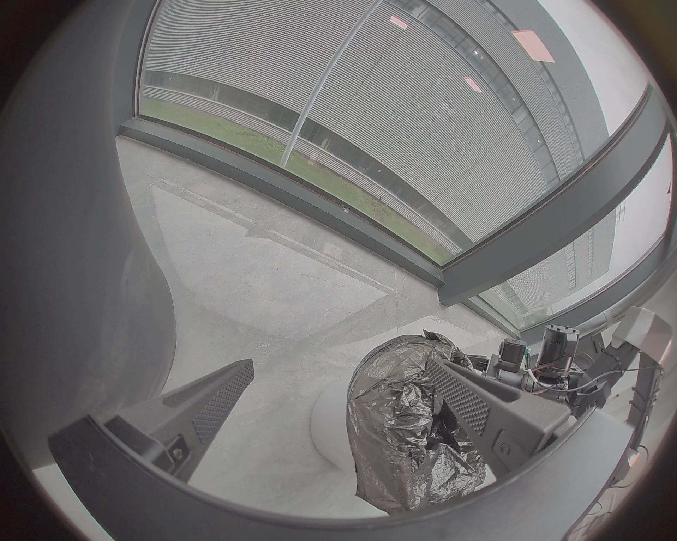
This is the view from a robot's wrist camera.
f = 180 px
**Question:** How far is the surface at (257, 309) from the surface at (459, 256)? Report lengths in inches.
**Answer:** Around 29.8 in, point to point.

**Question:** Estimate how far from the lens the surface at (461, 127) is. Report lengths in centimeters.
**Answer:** Somewhere near 32.8 cm.

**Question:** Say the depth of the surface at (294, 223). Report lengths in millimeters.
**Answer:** Maybe 499 mm.

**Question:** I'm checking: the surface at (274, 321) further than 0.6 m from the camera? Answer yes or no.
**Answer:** no

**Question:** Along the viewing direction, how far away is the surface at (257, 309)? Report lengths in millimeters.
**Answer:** The depth is 341 mm.

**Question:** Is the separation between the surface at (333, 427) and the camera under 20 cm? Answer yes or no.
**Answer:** no

